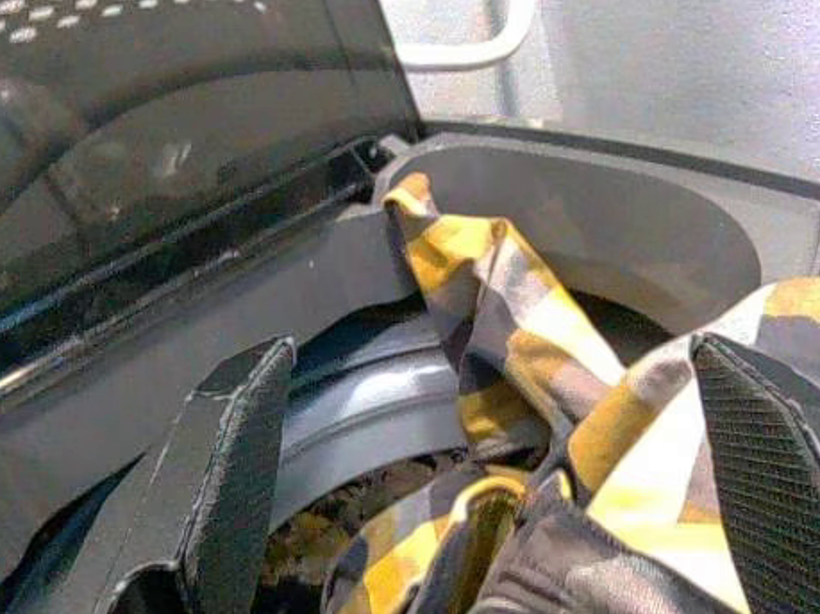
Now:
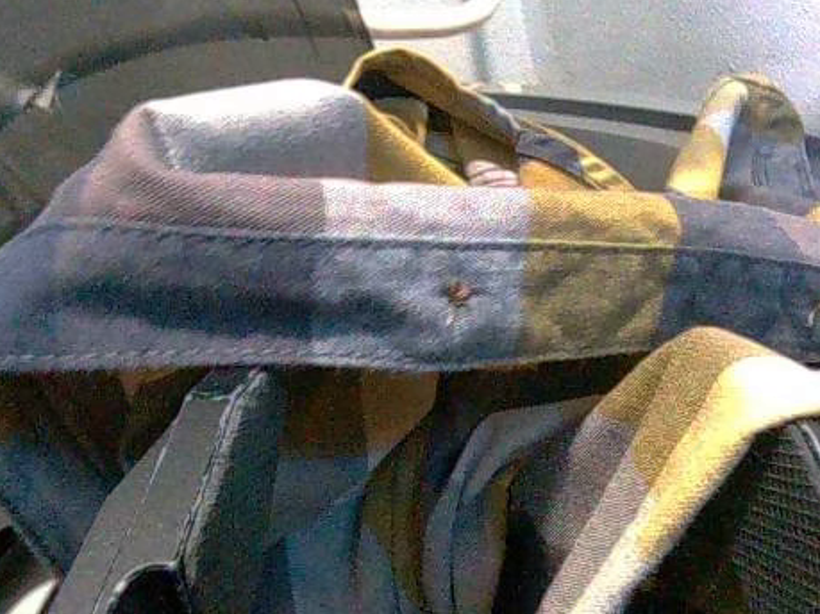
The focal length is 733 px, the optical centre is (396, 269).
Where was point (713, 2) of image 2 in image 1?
[728, 39]
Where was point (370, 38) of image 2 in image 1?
[404, 72]
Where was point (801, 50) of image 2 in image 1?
[810, 88]
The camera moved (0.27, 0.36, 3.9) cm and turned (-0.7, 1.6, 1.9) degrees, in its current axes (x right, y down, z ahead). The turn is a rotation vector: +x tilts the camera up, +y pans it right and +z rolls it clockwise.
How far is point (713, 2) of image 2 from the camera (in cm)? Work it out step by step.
Match in image 1: (728, 39)
Lens distortion: small
Without the rotation = (728, 39) rotated by (0.7, -1.6, -1.9) degrees = (697, 21)
Parallax in y = 21 - 2 = 19 px
Pixels from centre = 21 - 269 = -248 px
Depth = (focal length × move down - pixels from centre × move ahead) / parallax = (733 × 0.36 - (-248) × 3.9) / 19 = (263.88 - (-967.2)) / 19 = 1231.08 / 19 = 64.8 cm
